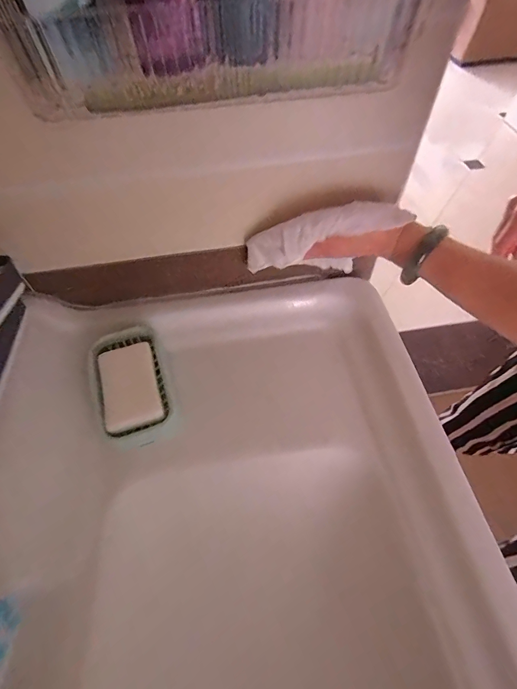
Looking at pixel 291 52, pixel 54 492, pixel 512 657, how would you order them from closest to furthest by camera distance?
pixel 291 52 → pixel 512 657 → pixel 54 492

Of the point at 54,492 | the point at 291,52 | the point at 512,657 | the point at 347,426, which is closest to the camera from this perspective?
the point at 291,52

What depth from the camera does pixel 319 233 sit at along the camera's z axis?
1.179 ft

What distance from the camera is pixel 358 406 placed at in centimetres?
45.1

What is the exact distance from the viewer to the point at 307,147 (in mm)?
354

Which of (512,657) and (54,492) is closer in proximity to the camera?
(512,657)

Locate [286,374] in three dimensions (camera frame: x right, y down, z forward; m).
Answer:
(0.038, 0.040, 0.464)

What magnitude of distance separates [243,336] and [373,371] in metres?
0.178

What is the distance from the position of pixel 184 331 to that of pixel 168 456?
160 mm

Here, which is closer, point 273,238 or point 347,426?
point 273,238

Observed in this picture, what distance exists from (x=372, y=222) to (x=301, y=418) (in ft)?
0.829

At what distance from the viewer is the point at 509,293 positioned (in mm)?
329

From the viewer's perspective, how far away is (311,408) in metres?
0.458

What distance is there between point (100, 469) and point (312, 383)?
0.279 metres

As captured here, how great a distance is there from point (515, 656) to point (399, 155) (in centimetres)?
48.1

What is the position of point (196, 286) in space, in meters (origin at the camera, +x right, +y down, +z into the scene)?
(-0.089, -0.083, 0.494)

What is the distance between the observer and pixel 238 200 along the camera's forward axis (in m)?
0.385

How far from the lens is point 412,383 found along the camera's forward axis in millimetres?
437

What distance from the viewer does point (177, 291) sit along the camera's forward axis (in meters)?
0.491

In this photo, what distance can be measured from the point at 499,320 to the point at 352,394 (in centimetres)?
18.7

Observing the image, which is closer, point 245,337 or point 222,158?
point 222,158

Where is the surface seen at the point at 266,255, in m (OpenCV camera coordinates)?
(0.009, -0.104, 0.405)

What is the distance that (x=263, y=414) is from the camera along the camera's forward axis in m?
0.454
